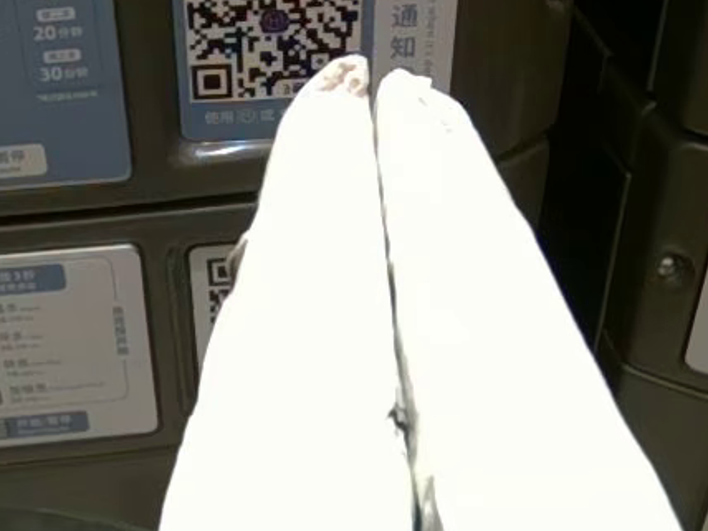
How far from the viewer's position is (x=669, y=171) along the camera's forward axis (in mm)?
473

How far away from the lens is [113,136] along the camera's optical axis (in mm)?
388

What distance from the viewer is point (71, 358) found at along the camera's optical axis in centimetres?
45.1

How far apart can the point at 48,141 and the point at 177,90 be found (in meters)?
0.050

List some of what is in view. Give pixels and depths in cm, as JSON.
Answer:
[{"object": "QR sticker", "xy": [272, 14], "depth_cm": 37.4}]

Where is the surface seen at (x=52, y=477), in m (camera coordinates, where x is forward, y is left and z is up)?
(0.494, 0.137, -0.095)

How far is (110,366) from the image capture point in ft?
1.500

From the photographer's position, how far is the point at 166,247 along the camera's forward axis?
42.6cm

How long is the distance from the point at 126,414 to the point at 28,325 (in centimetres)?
6.6

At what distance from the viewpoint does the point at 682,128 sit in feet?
1.501

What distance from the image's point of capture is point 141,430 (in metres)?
0.485

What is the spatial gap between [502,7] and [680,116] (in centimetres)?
10.7

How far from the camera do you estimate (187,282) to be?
0.440 meters

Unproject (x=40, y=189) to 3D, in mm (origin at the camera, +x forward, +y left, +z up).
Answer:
(395, 116, 28)
